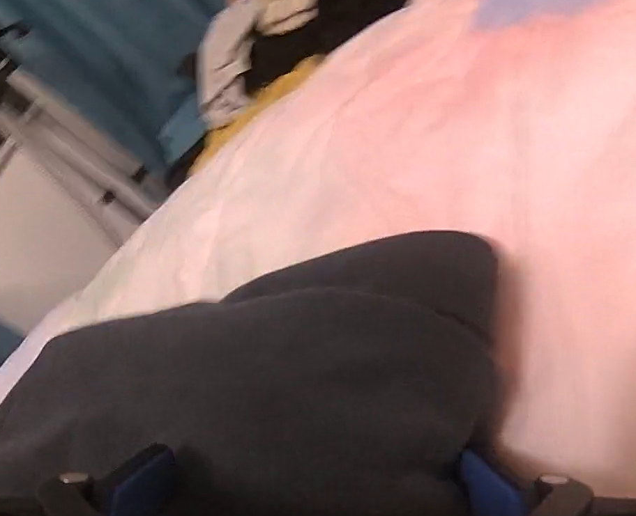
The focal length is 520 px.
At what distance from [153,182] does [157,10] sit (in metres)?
0.484

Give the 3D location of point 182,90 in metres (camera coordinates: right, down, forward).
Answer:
(-0.364, -0.465, 1.340)

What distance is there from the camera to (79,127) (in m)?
1.035

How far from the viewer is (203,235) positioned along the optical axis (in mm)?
362

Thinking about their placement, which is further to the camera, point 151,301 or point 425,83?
point 151,301

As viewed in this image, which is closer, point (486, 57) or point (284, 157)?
point (486, 57)

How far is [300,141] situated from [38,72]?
0.995 m

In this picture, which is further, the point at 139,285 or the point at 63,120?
the point at 63,120

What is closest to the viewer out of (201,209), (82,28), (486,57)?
(486,57)

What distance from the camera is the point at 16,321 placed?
1718 millimetres

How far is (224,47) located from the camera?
0.998m

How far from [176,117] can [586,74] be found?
121.0 centimetres

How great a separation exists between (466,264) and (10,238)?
1.760 meters

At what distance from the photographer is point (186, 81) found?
4.373 feet

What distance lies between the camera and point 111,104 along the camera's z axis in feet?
3.987

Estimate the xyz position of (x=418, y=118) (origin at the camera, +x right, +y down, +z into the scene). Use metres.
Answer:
(0.054, -0.077, 0.273)

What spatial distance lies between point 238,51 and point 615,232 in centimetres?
94.8

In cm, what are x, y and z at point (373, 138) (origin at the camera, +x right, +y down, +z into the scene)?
(3.1, -6.8, 28.8)

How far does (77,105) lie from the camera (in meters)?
1.065

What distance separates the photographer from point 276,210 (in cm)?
31.3

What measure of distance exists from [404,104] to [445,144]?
5.3cm

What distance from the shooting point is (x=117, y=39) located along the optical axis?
1214 mm

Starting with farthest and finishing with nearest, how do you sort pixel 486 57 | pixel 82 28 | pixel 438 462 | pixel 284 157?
pixel 82 28, pixel 284 157, pixel 486 57, pixel 438 462
